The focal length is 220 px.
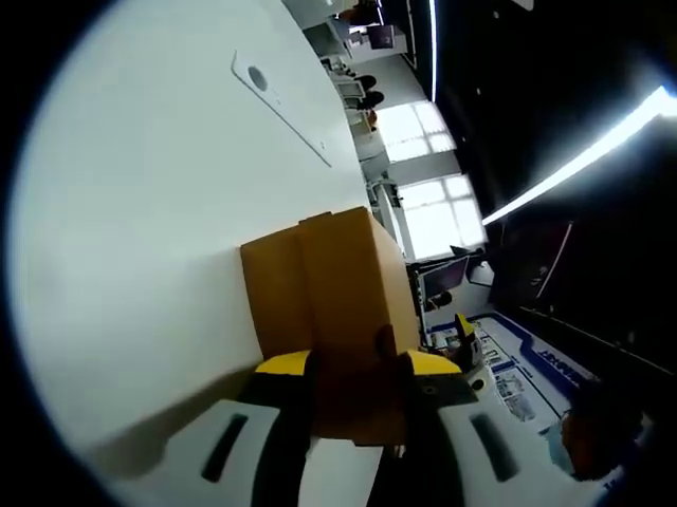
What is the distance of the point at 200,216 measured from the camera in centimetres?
12.8

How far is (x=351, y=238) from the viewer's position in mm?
117

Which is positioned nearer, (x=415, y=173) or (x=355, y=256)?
(x=355, y=256)

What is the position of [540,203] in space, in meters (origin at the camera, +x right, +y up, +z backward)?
(2.824, 0.851, -2.407)

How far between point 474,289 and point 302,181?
15.607ft

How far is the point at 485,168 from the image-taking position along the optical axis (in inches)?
140.57

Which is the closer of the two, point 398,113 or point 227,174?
point 227,174

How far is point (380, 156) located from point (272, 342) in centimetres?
261.8

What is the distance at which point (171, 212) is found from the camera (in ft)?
0.339

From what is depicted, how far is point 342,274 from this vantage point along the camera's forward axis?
11.7 centimetres

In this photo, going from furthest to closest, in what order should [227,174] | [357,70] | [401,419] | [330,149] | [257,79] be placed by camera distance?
[357,70] > [330,149] > [257,79] > [227,174] > [401,419]

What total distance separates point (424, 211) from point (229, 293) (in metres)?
4.695

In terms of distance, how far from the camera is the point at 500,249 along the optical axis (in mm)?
3814

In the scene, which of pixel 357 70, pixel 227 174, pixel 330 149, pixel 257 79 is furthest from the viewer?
pixel 357 70

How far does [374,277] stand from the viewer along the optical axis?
113 millimetres

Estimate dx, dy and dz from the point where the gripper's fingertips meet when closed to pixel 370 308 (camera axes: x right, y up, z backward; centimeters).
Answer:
(1.1, 2.5, 1.2)

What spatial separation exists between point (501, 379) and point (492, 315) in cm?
229.6

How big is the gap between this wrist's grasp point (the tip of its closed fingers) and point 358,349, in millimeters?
14

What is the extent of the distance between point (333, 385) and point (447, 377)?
6.4 centimetres

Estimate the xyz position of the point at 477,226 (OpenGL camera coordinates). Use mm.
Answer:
(2690, 714, -4264)

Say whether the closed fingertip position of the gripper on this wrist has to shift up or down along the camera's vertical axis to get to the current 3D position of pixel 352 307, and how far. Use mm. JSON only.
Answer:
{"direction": "up", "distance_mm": 25}

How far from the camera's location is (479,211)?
4.228 meters

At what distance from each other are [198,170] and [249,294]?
0.335 ft

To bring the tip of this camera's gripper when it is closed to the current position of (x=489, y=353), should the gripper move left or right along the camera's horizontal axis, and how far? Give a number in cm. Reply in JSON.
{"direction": "right", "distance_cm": 211.7}

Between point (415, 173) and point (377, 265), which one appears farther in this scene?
point (415, 173)

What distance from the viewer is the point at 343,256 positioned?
0.117m

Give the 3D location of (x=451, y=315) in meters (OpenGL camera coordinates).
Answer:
(2.068, -1.188, -4.301)
